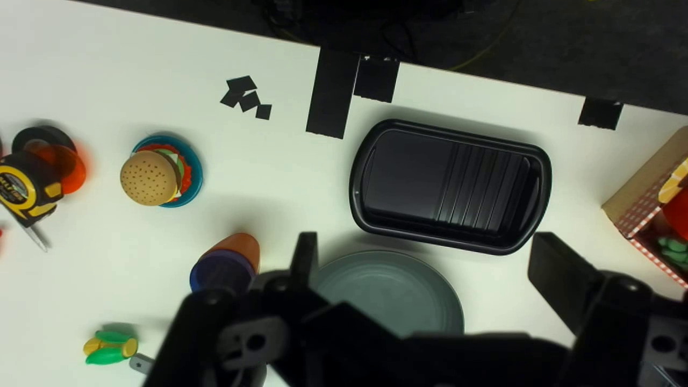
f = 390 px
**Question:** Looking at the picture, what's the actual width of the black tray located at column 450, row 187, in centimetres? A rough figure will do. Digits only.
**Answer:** 15

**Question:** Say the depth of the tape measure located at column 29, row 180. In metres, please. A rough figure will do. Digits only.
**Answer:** 0.46

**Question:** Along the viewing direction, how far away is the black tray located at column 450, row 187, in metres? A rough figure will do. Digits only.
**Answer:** 0.53

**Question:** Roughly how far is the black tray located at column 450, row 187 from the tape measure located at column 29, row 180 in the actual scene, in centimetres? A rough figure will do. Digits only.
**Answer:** 52

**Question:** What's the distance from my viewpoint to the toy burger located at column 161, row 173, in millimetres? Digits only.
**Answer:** 473

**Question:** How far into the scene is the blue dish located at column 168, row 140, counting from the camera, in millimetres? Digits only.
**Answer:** 509

